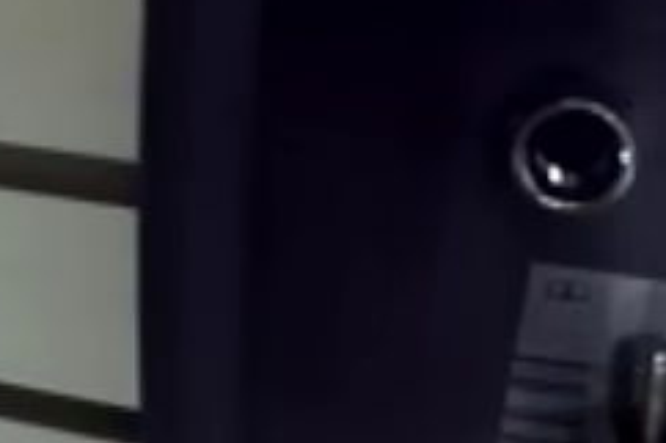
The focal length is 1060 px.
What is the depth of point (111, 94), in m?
0.165
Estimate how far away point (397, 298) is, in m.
0.173
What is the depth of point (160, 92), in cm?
13.3
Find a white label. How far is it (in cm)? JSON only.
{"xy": [590, 309], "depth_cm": 17.3}
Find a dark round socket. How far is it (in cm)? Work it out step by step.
Pixel: (571, 147)
Edge pixels: (513, 155), (634, 155)
Apparent size = 634 - 513 = 121 px
True size: about 1.7 cm
Distance = focal length * true size / apparent size = 1060 * 1.7 / 121 = 14.9 cm
